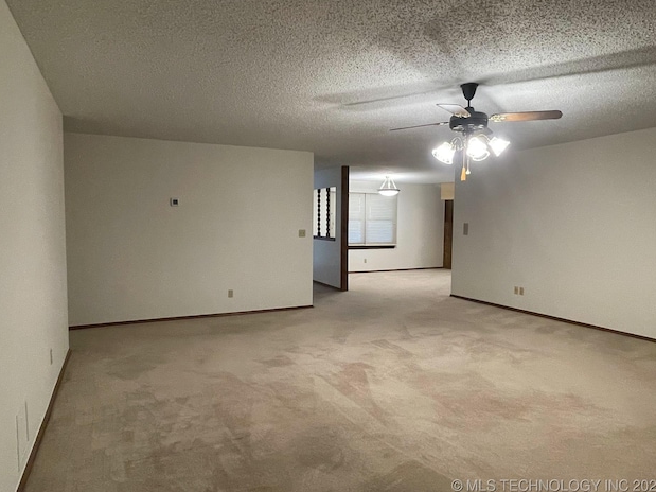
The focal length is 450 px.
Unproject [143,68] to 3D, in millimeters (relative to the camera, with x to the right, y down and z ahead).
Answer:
(-1214, -1169, 2991)

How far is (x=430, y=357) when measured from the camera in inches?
169

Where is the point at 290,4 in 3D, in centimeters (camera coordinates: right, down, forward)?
(-17, -112, 211)

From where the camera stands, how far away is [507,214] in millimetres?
6596

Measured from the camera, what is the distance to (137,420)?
2962 mm

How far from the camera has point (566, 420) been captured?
9.79 ft

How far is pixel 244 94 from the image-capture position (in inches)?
141

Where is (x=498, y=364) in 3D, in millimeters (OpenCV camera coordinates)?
(1551, 1074, 4115)

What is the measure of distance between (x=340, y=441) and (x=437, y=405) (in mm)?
867

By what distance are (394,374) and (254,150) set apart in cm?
368

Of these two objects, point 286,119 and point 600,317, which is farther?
point 600,317

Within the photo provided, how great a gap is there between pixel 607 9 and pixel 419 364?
117 inches

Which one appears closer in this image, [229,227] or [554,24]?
[554,24]

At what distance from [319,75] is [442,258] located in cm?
954

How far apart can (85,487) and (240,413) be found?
1024mm

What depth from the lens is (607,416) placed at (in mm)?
3050

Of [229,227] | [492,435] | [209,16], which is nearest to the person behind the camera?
[209,16]

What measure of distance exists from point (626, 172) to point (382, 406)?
4004 mm

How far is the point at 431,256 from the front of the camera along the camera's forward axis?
11912mm

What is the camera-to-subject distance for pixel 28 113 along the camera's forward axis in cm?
268

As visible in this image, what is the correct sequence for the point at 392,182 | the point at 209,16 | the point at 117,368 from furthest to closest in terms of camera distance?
the point at 392,182, the point at 117,368, the point at 209,16

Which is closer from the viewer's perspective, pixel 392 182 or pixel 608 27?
pixel 608 27

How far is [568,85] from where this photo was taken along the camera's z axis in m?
3.33
